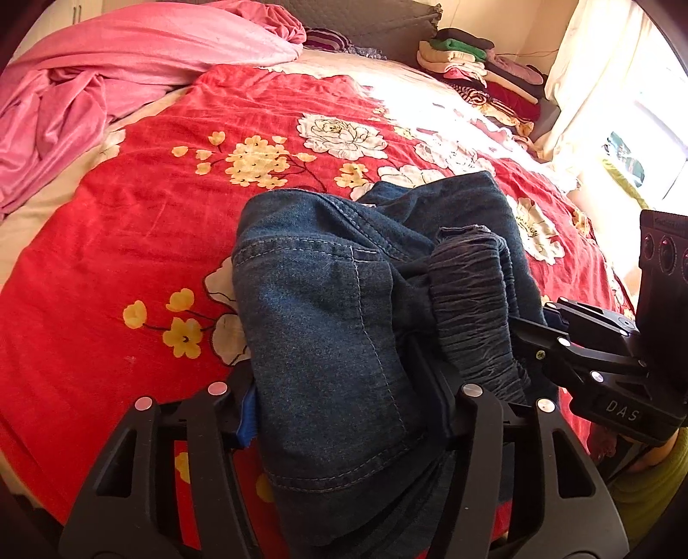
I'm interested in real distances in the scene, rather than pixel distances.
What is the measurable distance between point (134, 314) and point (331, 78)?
598 mm

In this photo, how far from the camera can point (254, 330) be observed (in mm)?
92

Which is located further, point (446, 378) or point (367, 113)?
point (367, 113)

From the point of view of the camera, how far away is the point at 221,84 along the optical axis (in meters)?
0.40

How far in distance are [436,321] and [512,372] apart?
4.6 centimetres

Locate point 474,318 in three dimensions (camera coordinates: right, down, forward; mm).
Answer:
(54, 18, 99)

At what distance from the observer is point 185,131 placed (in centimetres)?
22.1

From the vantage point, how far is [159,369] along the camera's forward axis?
0.11m

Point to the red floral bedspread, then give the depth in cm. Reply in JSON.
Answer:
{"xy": [128, 241], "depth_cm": 14.6}

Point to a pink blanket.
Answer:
[128, 69]

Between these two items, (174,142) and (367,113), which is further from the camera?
(367,113)

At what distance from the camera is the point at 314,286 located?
0.323 feet

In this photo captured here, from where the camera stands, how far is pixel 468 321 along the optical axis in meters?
0.10

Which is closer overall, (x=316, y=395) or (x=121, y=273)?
(x=316, y=395)

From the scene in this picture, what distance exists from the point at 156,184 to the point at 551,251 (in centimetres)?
44.7

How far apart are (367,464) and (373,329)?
5.2cm

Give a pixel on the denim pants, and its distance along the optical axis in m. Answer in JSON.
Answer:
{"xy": [327, 326], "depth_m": 0.094}

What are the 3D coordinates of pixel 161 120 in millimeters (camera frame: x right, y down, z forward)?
(-212, -179, 215)

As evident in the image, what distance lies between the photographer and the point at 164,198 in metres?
0.18

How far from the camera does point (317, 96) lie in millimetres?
404
